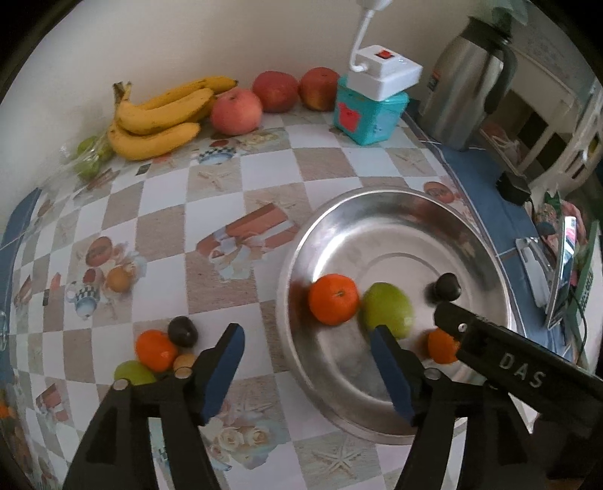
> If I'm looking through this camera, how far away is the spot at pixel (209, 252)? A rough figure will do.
Around 20 cm.
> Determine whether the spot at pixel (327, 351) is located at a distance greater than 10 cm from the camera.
Yep.
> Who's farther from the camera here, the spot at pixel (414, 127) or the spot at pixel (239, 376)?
The spot at pixel (414, 127) is further away.
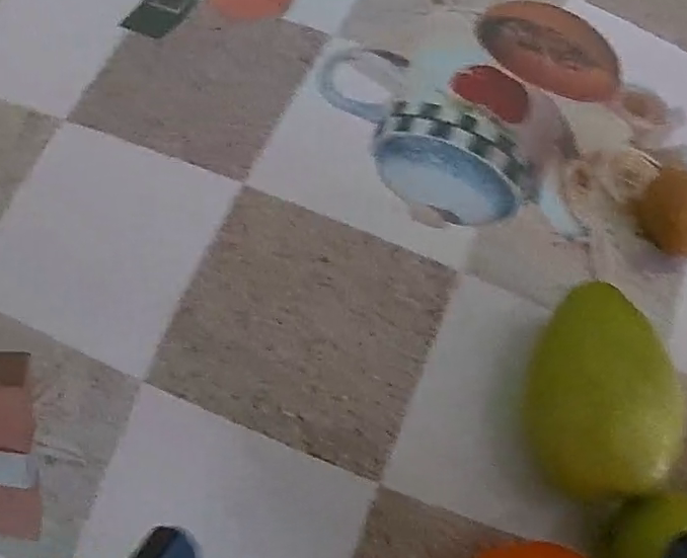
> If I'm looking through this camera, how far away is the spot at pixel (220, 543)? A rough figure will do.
Around 14 cm.
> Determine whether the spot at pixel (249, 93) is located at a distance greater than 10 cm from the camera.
Yep.
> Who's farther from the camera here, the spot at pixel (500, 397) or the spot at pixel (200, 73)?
The spot at pixel (200, 73) is further away.
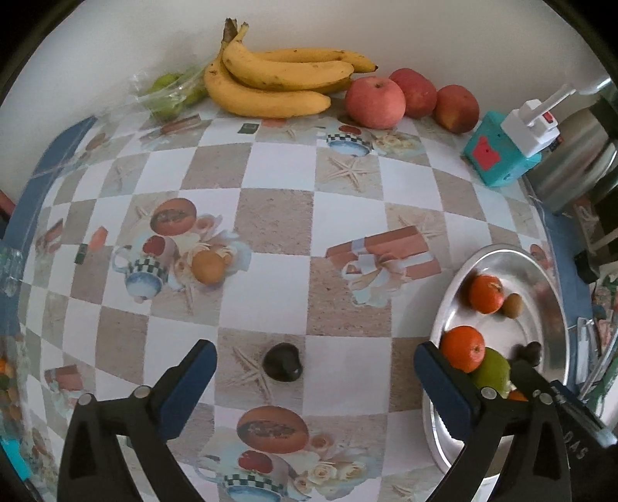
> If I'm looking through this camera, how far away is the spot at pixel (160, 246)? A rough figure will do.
Around 18 cm.
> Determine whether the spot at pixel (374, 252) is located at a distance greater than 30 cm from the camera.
Nope.
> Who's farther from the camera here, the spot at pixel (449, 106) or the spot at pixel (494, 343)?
The spot at pixel (449, 106) is further away.
